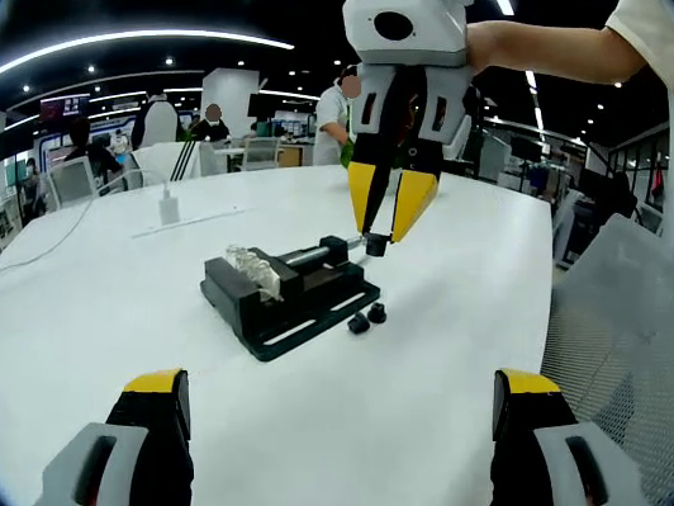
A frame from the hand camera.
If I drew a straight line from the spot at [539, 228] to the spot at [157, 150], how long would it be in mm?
1453
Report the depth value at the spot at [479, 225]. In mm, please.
589
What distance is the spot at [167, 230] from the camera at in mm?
426
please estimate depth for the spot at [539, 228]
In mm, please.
644
